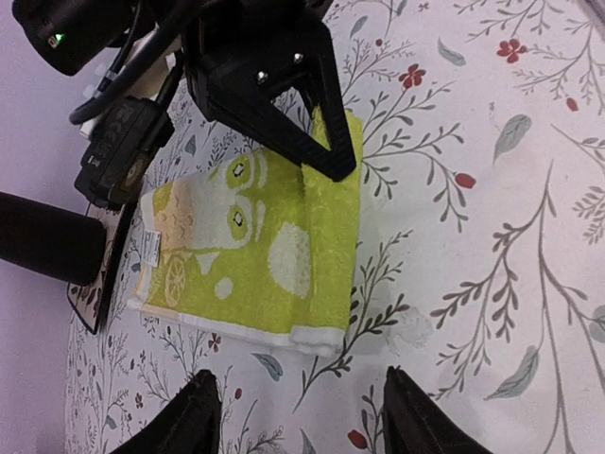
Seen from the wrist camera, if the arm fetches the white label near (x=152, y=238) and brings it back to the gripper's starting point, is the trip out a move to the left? Yes.
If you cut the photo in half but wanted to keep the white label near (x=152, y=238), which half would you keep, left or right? Left.
